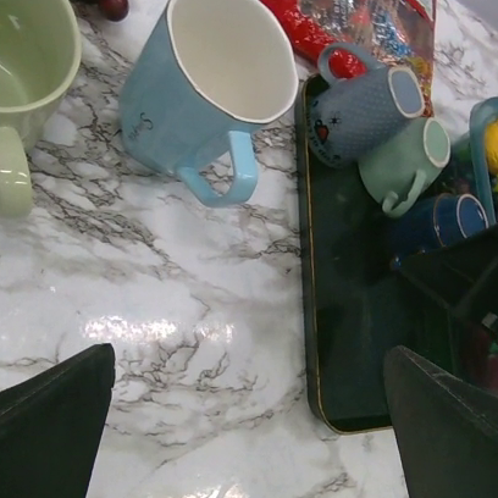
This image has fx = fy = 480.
Query: Suppose the image is cut down the middle and the two halves trade places. Would the part of the dark tray at column 364, row 310 then sit in the right-hand half?
Result: no
Query: Would the blue mug at column 211, row 78 have to shift right in the image to move horizontally toward the pale green mug at column 399, row 170?
Result: yes
Query: Which word, left or right, makes 'the pale green mug at column 399, row 170 is not to the ___ of the gripper' true from the camera's view?
Result: left
